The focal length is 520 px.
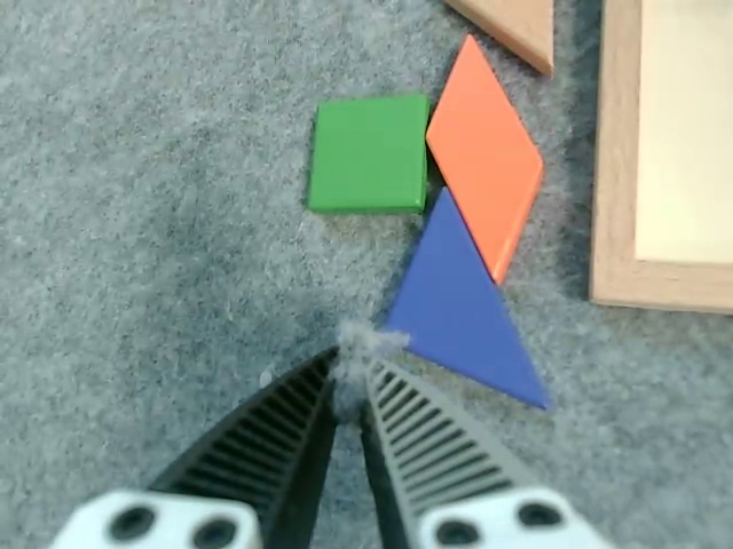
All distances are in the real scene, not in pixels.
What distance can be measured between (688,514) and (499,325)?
0.196ft

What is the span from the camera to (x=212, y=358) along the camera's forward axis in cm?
17.2

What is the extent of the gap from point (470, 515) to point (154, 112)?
0.189 meters

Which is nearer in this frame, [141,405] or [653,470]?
[653,470]

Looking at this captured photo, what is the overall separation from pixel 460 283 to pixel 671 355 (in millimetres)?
54

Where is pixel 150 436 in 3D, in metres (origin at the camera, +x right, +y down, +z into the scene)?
(-0.072, 0.054, 0.175)

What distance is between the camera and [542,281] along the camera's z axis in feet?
0.463

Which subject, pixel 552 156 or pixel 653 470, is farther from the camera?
pixel 552 156

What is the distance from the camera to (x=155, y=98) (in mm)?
204

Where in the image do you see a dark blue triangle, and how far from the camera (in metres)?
(458, 315), 0.138 metres

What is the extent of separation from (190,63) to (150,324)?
10.1cm

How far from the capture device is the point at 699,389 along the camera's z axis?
12.4 cm

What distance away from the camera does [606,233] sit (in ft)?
0.425

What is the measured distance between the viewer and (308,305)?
16.4 centimetres

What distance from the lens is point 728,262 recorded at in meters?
0.126

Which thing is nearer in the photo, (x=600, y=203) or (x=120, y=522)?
(x=120, y=522)

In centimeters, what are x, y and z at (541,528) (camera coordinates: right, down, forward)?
(2.5, 3.6, 7.3)

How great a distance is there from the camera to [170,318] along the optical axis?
181mm
